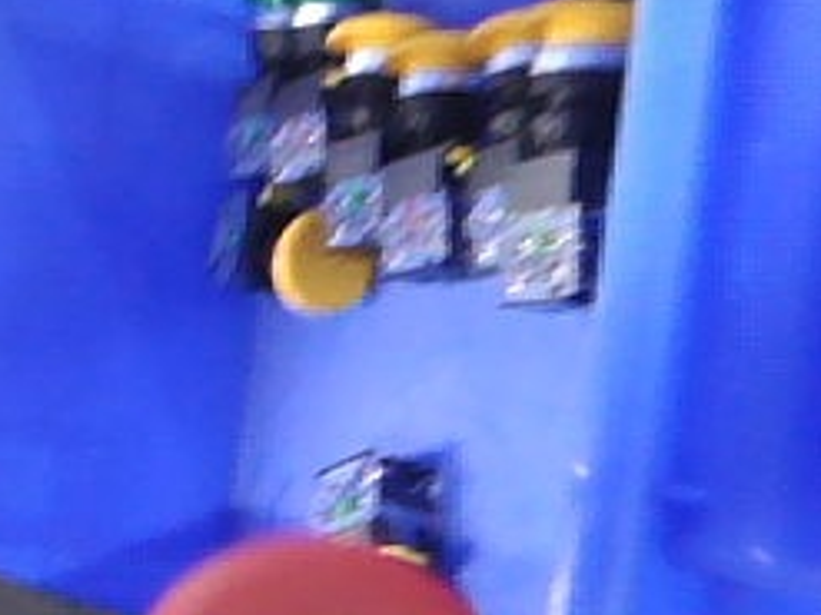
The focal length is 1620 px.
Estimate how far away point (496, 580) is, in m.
0.509
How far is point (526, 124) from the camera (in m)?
0.493
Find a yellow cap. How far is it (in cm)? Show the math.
Location: (317, 277)
Edges: (281, 240), (358, 302)
Size in pixels = √((358 - 281)² + (302 - 240)²) = 99 px
Actual size ≈ 3.7 cm
Depth = focal length · actual size / size in pixels = 1620 · 3.7 / 99 = 60.5 cm
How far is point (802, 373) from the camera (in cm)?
22.4
